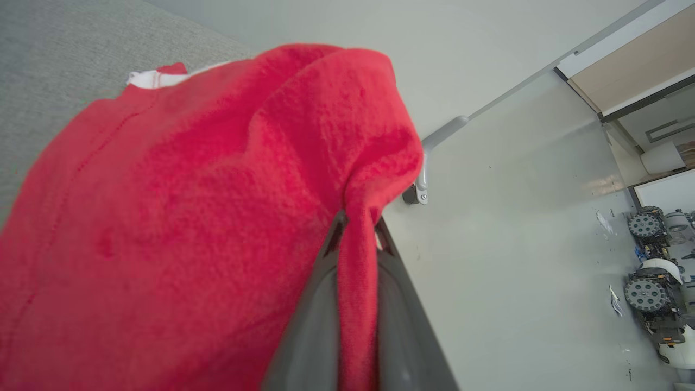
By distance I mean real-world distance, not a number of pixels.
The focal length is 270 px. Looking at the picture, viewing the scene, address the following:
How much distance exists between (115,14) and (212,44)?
0.226 ft

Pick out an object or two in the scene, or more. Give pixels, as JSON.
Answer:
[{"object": "pale glossy floor", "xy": [516, 245]}, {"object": "red garment", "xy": [190, 216]}]

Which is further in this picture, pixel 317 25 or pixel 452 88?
pixel 452 88

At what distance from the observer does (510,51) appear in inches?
21.32

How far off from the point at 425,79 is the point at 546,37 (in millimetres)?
240

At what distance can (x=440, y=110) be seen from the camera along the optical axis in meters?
0.715

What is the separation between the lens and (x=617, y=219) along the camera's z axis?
2.032 metres

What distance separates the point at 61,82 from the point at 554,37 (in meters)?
0.724

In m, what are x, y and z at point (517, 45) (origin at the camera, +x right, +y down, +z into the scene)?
(0.347, -0.300, 0.530)

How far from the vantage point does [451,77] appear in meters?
0.609

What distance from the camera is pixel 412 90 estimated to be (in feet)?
2.132

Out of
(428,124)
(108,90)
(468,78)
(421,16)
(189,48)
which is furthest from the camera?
(428,124)

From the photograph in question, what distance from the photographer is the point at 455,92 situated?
2.144ft

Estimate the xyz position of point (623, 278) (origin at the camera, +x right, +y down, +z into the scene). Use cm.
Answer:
(182.4, 56.3, 167.4)

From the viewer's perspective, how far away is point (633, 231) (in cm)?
217.9

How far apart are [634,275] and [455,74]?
2.264 meters

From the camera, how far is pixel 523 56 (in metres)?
0.553

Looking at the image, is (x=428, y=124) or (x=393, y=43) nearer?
(x=393, y=43)
